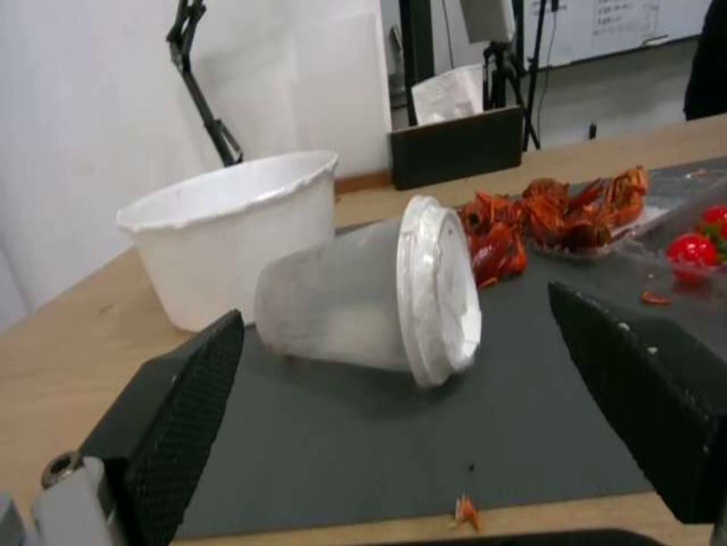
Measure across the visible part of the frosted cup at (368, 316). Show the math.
True span ≈ 13.8 cm
Edge pixels: (289, 354), (470, 270)
Apparent span = √((470 - 289)² + (354 - 270)²) = 200 px
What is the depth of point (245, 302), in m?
0.34
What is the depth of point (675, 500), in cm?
7.3
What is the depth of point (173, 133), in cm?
75.7
